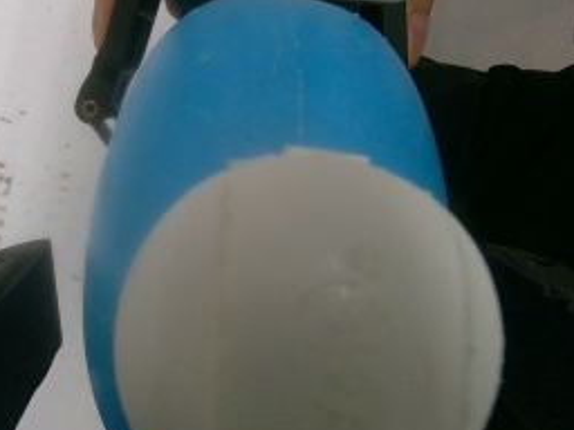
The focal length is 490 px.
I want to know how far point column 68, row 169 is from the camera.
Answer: 34.6 centimetres.
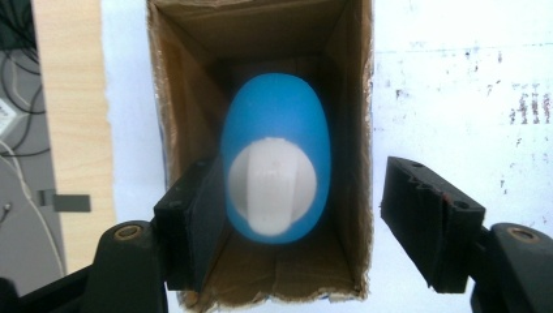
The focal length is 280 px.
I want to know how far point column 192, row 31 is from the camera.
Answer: 16.3 centimetres.
